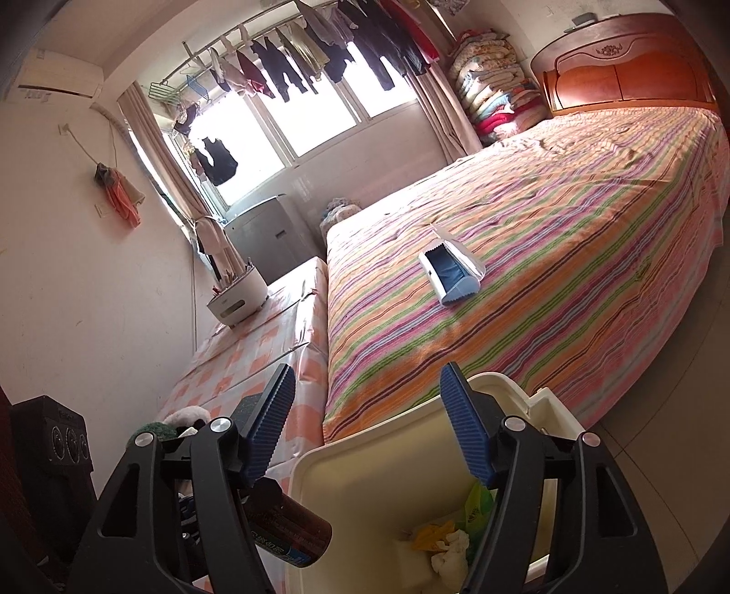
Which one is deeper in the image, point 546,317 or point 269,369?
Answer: Point 269,369 sits farther back.
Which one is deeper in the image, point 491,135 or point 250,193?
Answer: Point 250,193 sits farther back.
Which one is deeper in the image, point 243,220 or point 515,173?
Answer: Point 243,220 sits farther back.
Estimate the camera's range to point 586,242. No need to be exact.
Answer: Depth: 28 centimetres.
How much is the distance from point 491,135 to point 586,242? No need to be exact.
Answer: Roughly 242 centimetres in a straight line.
